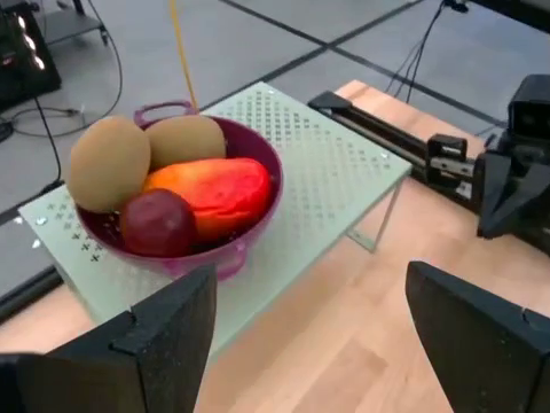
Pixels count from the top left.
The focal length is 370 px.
What's the camera-distance offset of the spot at (368, 172) beyond the magenta plastic colander bowl @ (232, 259)?
(A) 0.14 m
(B) 0.07 m
A
Along the viewing direction, how far away is the elongated orange-red fruit @ (210, 189)?
(A) 0.07 m
(B) 0.27 m
(C) 0.14 m
B
Find the distance between the spot at (17, 148) and the camera.
(A) 3.27 m
(B) 1.87 m
B
I want to know how far the dark red round fruit @ (159, 221) is from the camera.
(A) 0.33 m
(B) 0.49 m
(C) 0.23 m
C
Is the spot at (313, 53) or is the spot at (9, 82) the farther one from the camera?
(A) the spot at (313, 53)
(B) the spot at (9, 82)
A
Tell me: the spot at (315, 41) or the spot at (71, 161), which is nearer the camera?
(A) the spot at (71, 161)
(B) the spot at (315, 41)
A
Guess how far the spot at (377, 379) is from the lens.
(A) 0.90 m
(B) 0.60 m
(C) 0.26 m
(D) 0.39 m
D
what's the real distance the dark red round fruit @ (159, 221) to the magenta plastic colander bowl @ (232, 259)
(A) 0.02 m
(B) 0.05 m
B
